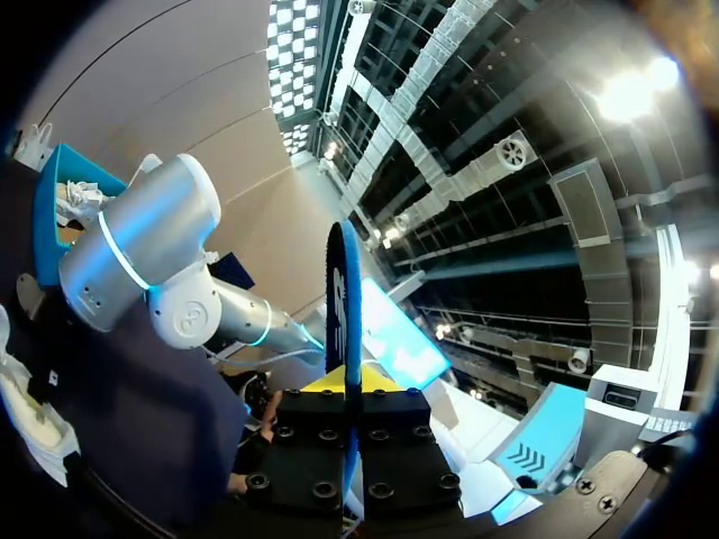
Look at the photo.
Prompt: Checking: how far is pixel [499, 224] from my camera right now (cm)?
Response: 444.1 centimeters.

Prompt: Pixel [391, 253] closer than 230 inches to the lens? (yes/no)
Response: No.

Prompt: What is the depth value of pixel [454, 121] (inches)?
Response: 147.3 inches.

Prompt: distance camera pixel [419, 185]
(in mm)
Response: 5542 millimeters.

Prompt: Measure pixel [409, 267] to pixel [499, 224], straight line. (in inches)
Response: 166.3 inches.

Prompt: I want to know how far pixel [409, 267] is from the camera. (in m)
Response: 8.391 meters.

